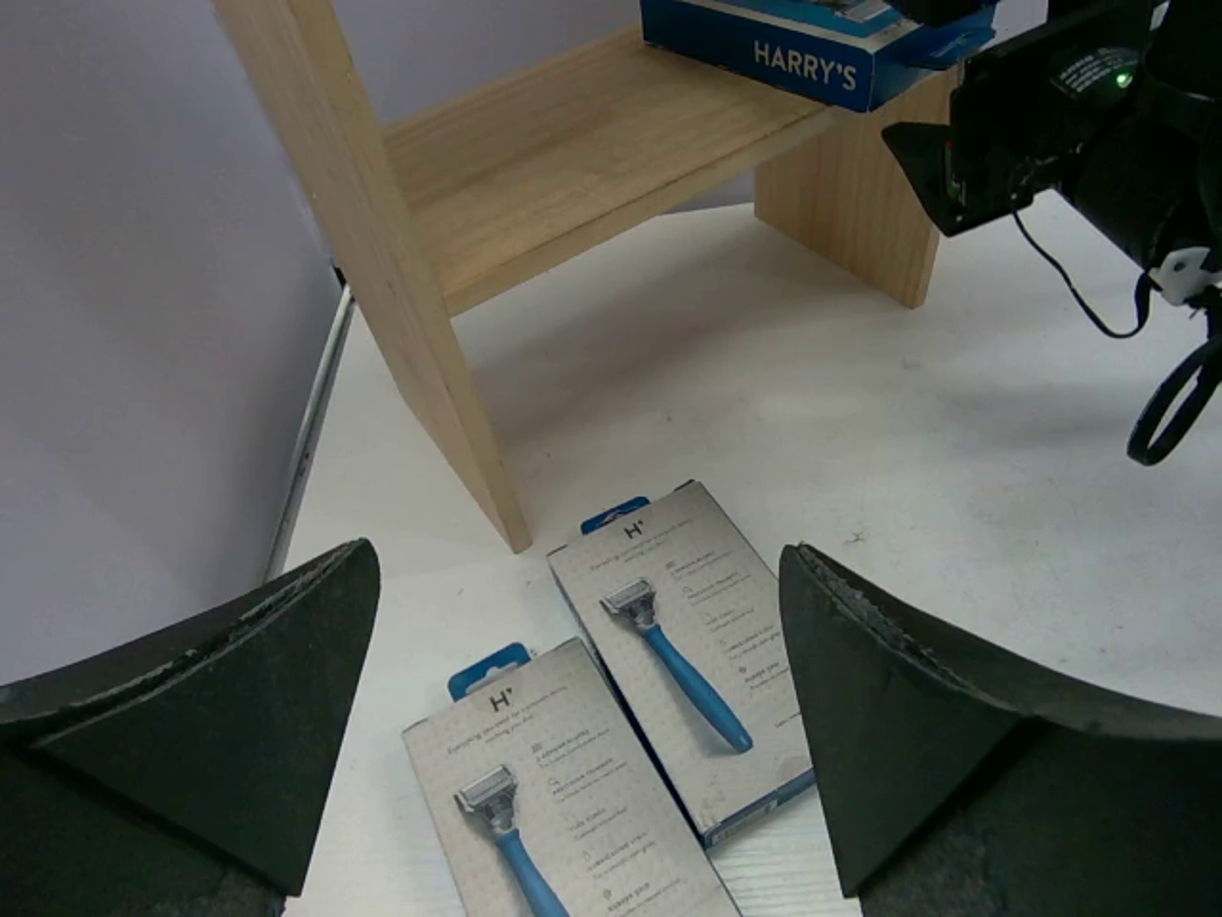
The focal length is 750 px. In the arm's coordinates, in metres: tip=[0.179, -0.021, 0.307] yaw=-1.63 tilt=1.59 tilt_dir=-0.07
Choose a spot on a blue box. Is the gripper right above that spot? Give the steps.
Blue box: at (854, 56)
Going straight down, the gripper lands at: (675, 867)
Gap right in the image ≈ 0.127 m
Gap up in the image ≈ 0.341 m
Image right, in the arm's axes = (cos(yaw), sin(yaw)) = (cos(-1.63), sin(-1.63)) = (-0.059, -0.998)
Image up, in the arm's axes = (-sin(yaw), cos(yaw)) = (0.998, -0.059)
Move = gap right * image right + gap up * image up = 0.127 * (-0.059, -0.998) + 0.341 * (0.998, -0.059) = (0.333, -0.147) m
Goal = tip + move = (0.179, -0.021) + (0.333, -0.147) = (0.512, -0.168) m
Distance to move = sqrt(0.333^2 + (-0.147)^2) = 0.364 m
Lined up (within 0.02 m)? 0.364 >= 0.02, so no
